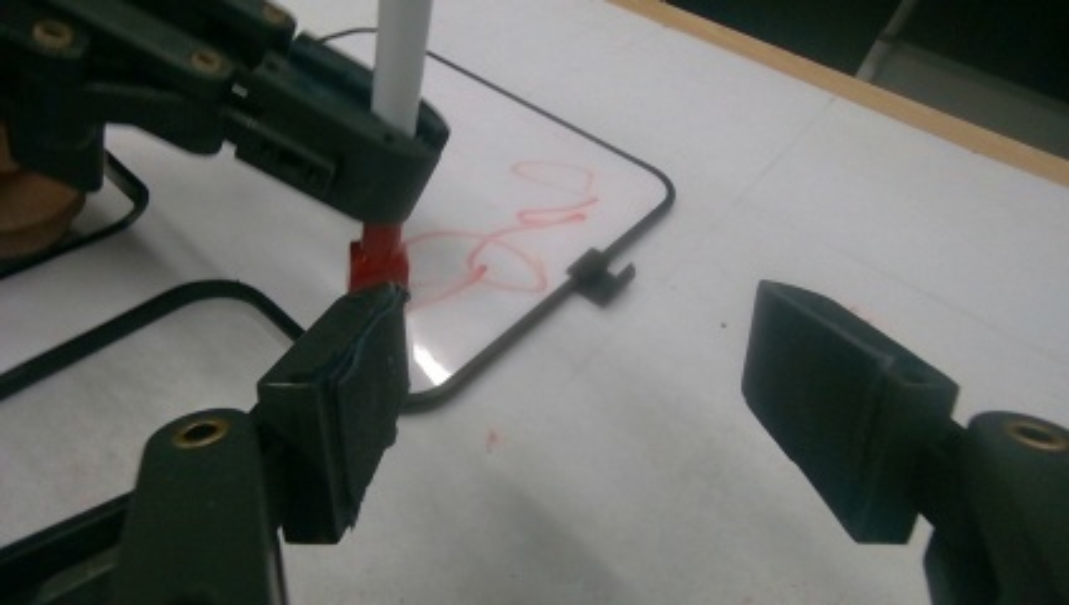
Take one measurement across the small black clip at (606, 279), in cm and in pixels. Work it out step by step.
Actual size: about 1.8 cm
Endpoints: (583, 257), (619, 292)
Apparent size = sqrt((619 - 583)^2 + (292 - 257)^2) = 50 px
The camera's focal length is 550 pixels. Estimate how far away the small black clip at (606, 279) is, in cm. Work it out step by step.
Distance = focal length * actual size / apparent size = 550 * 1.8 / 50 = 19.8 cm
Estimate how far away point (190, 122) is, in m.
0.107
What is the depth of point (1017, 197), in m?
0.279
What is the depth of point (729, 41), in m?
0.417
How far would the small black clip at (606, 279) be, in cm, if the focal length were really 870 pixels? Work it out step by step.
Distance = focal length * actual size / apparent size = 870 * 1.8 / 50 = 31.3 cm
